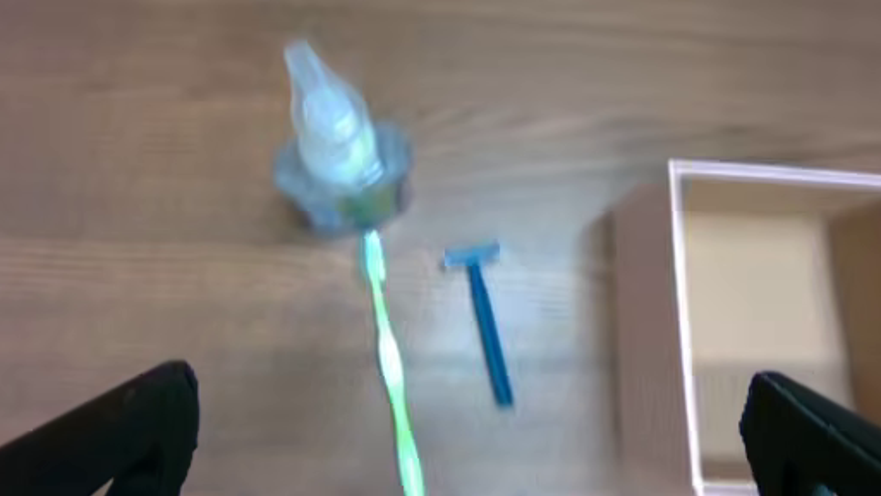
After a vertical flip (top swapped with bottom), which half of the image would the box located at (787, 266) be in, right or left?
right

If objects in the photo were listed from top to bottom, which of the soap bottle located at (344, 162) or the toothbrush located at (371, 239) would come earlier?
the soap bottle

